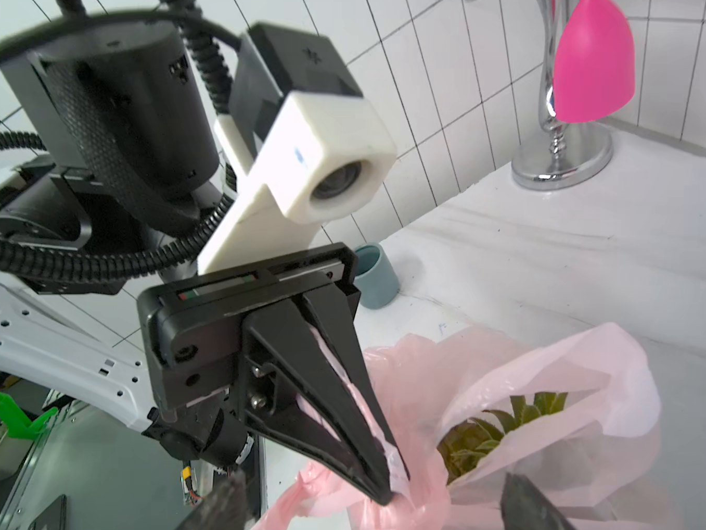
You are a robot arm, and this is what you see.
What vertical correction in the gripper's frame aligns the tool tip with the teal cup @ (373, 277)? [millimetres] down by 120 mm
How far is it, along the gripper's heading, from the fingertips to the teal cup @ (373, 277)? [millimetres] 418 mm
